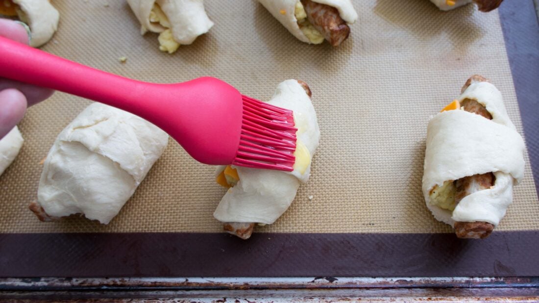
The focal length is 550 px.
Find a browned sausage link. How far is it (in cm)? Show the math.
Position in the image: (473, 179)
Opposite edges: (473, 238), (476, 75)
Span in the image = √((476 - 473)² + (238 - 75)²) = 163 px
Actual span ≈ 9.2 cm
Depth = focal length · actual span / span in the image = 550 · 9.2 / 163 = 31.0 cm
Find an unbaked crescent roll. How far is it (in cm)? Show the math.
Position in the image: (473, 161)
Opposite edges: (464, 237), (480, 77)
Span in the image = √((480 - 464)² + (237 - 77)²) = 161 px
Actual span ≈ 9.1 cm
Depth = focal length · actual span / span in the image = 550 · 9.1 / 161 = 31.1 cm
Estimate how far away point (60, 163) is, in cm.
31.4
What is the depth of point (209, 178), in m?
0.348
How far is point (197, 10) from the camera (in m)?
0.371
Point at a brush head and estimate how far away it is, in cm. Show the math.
Position in the image: (266, 136)
Opposite edges: (258, 100), (273, 169)
Span in the image = √((273 - 258)² + (169 - 100)²) = 71 px
Actual span ≈ 3.9 cm
Depth = focal length · actual span / span in the image = 550 · 3.9 / 71 = 30.2 cm
